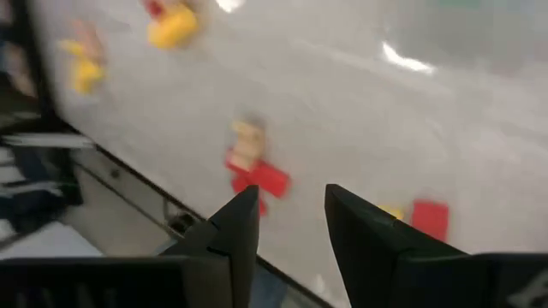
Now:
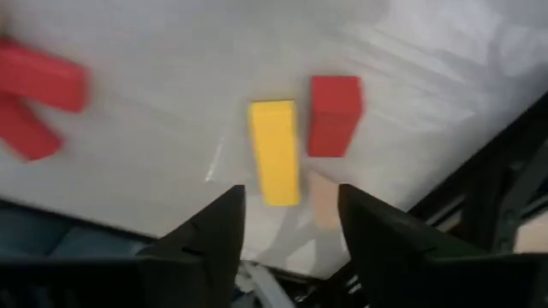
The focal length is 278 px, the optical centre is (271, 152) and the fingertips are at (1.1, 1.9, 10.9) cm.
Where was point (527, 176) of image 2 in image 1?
out of view
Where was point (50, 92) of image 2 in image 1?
[272, 187]
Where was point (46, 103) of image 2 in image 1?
[267, 191]
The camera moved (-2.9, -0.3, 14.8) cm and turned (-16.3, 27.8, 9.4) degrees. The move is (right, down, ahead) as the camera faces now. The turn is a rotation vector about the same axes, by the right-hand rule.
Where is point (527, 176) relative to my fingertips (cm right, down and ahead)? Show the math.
Match in image 1: out of view, so can't triangulate
Depth: about 18.0 cm
Right of the camera: about 16.8 cm
Down from the camera: about 1.6 cm
From the fingertips = (right, down, depth) - fingertips = (16.8, 1.6, 18.0) - (1.1, 1.9, 10.9) = (15.7, -0.3, 7.1) cm
Between the fingers? no
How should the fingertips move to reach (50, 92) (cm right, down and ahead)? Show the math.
Match in image 1: (272, 187)
Lens distortion: small
Without the rotation = (272, 187) rotated by (16.3, -27.8, -9.4) degrees = (125, 117)
Disparity in x = 125 - 50 = 75 px
Pixels from centre = 125 - 271 = -146 px
Depth = (focal length * move right - pixels from centre * move ahead) / disparity = (278 * (-2.9) - (-146) * 14.8) / 75 = (-806.2 - (-2160.8)) / 75 = 1354.6 / 75 = 18.1 cm
Right of the camera: about -14.6 cm
Down from the camera: about -3.9 cm
From the fingertips = (right, down, depth) - fingertips = (-14.6, -3.9, 18.1) - (1.1, 1.9, 10.9) = (-15.7, -5.8, 7.2) cm
Between the fingers? no
